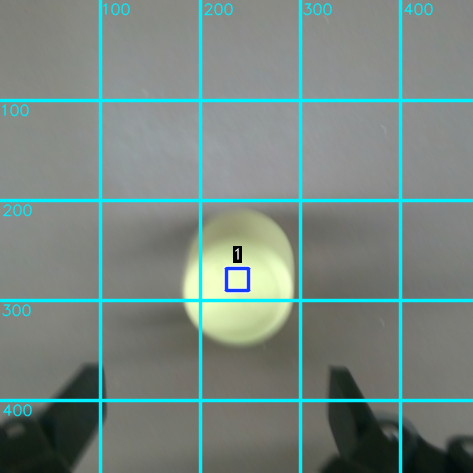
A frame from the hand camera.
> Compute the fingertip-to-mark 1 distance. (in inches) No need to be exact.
about 2 inches
